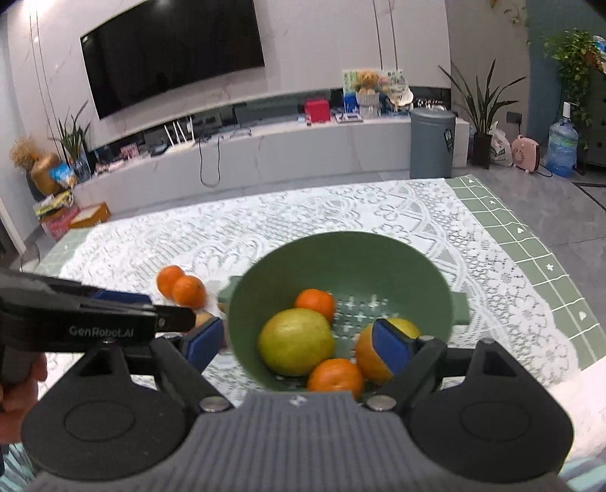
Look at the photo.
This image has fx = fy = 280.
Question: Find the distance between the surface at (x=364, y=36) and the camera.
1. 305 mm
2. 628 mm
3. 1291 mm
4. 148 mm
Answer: 3.

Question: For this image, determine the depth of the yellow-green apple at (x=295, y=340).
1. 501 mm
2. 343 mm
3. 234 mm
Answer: 3.

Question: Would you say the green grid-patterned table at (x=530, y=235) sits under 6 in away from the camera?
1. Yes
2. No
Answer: 2.

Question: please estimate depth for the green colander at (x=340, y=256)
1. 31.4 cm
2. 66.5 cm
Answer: 1.

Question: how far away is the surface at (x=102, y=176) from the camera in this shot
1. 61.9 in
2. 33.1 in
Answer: 1.

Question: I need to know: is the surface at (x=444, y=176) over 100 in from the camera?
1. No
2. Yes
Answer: 1.

